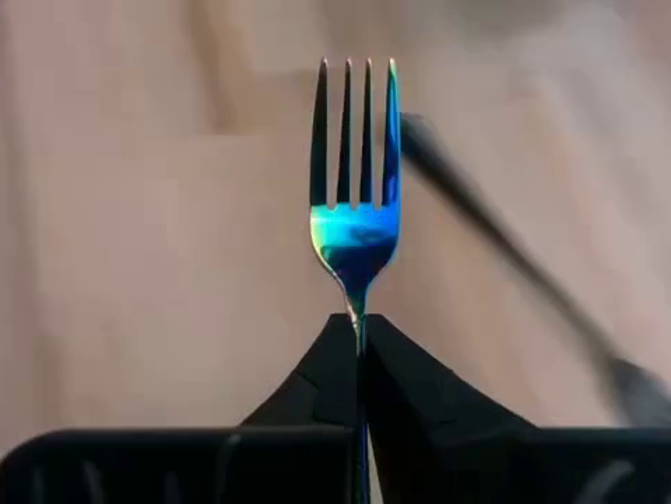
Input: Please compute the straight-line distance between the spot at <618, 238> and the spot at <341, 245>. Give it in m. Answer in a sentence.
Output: The distance is about 0.166 m.
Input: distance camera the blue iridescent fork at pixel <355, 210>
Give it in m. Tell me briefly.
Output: Maybe 0.115 m.
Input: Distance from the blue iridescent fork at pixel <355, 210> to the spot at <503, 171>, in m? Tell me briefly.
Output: Best guess: 0.123 m.
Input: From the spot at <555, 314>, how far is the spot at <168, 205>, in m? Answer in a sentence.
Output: They're about 0.164 m apart.
